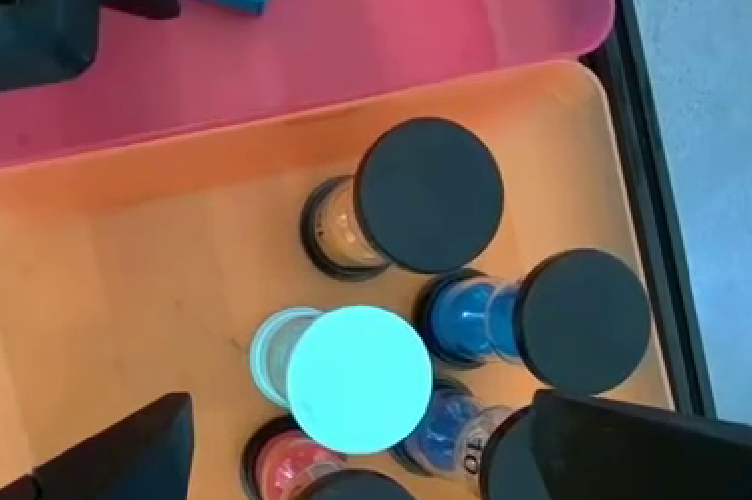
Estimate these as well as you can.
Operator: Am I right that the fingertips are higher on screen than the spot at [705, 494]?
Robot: Yes.
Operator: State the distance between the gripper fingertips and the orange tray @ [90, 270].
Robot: Around 19.2 cm, I'd say.
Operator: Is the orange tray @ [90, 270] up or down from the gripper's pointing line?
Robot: Go down.
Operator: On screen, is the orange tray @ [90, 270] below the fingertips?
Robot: No.
